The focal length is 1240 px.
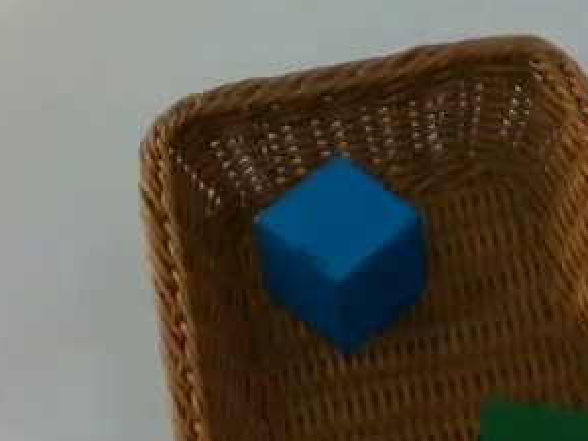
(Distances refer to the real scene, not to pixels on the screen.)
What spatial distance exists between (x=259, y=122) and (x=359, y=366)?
12.0 cm

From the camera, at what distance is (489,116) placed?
56.8 centimetres

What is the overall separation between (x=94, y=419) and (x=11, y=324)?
6.9 centimetres

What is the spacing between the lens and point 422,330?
0.527m

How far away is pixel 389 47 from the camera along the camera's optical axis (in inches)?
25.92

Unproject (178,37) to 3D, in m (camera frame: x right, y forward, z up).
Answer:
(-0.062, 0.683, 0.097)

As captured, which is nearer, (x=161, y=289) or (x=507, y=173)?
(x=161, y=289)

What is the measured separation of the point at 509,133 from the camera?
1.864 ft

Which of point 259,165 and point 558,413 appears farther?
point 259,165

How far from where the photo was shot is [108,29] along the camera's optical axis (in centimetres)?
69.3

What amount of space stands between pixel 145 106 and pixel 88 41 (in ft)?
0.206

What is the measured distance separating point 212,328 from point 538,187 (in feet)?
0.537

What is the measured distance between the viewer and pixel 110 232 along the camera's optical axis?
598 mm

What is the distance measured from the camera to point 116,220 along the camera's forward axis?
1.975 feet

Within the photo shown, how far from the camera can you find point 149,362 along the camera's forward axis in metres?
0.546

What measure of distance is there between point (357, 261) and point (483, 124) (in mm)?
118

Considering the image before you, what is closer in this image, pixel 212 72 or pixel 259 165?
pixel 259 165

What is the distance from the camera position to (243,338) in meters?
0.528

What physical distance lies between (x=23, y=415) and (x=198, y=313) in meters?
0.102

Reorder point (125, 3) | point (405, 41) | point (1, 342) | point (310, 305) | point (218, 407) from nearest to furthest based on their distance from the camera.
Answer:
point (218, 407) → point (310, 305) → point (1, 342) → point (405, 41) → point (125, 3)

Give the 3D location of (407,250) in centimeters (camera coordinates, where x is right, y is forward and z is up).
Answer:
(4.7, 51.0, -1.2)

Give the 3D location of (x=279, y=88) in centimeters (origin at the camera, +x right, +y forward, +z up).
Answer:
(-0.6, 55.5, 5.8)

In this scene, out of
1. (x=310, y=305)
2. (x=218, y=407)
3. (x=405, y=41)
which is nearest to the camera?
(x=218, y=407)
